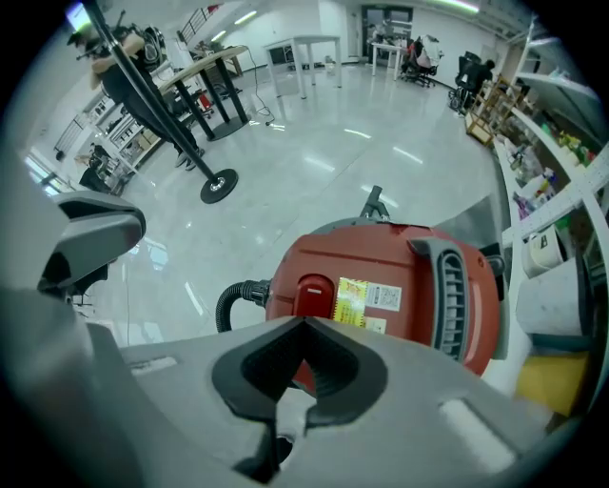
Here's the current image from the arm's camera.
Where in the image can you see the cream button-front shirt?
no cream button-front shirt in view

At which pixel can you see the black hose, and how far away, in cm?
<234, 295>, 30.1 cm

hey which is further back, the spot at <409, 187> or the yellow label
spot at <409, 187>

i need the depth for the spot at <315, 164>
Report lengths in cm.
77.1

Does the spot at <225, 166> lie beyond 60 cm of the camera? Yes or no?
yes

